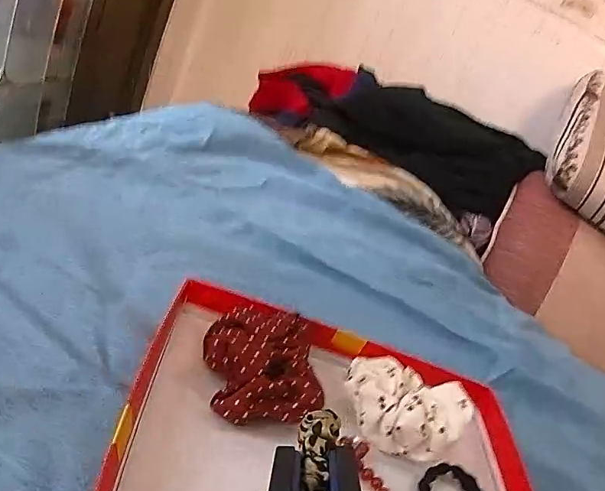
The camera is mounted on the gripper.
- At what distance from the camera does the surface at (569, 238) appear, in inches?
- 25.2 in
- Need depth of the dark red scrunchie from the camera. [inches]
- 10.4 in
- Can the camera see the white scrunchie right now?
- yep
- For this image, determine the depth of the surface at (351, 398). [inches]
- 12.2 in
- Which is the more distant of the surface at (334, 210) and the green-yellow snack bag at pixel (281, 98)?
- green-yellow snack bag not visible
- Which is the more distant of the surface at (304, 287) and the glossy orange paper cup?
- glossy orange paper cup not found
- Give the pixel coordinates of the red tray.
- (515, 484)
